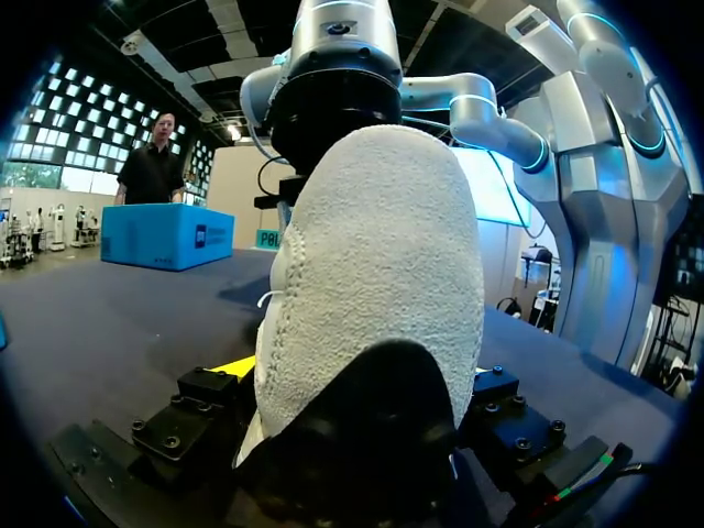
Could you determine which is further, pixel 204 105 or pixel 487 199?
pixel 204 105

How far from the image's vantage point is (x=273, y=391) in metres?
0.062

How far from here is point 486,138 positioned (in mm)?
402

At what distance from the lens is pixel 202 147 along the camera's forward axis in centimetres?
466.9

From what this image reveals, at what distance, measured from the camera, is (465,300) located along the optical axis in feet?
0.217

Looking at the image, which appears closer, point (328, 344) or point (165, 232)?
point (328, 344)

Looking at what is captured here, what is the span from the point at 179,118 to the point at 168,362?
7.084m

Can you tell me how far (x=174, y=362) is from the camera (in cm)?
12.2

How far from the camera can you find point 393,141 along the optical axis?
0.238 feet

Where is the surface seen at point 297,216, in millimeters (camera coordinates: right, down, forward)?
(-18, -18, 75)

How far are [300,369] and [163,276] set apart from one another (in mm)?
432

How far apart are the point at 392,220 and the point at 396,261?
1.3cm

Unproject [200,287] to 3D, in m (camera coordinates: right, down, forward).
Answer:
(-0.239, 0.029, 0.316)

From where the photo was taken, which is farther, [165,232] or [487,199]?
[487,199]

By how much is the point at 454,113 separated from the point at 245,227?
2.429 metres

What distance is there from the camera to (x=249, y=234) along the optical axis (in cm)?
239.2

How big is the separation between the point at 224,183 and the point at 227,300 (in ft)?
8.771

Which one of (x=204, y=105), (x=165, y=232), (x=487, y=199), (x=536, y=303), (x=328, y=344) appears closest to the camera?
(x=328, y=344)

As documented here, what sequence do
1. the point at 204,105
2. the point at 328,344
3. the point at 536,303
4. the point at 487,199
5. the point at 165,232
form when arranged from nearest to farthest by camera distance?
the point at 328,344 < the point at 165,232 < the point at 487,199 < the point at 536,303 < the point at 204,105

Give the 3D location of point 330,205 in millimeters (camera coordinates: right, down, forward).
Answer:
(-6, -20, 72)

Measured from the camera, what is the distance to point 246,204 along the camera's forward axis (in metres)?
2.373

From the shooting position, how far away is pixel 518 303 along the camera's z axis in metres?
2.334

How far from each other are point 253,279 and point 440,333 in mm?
423
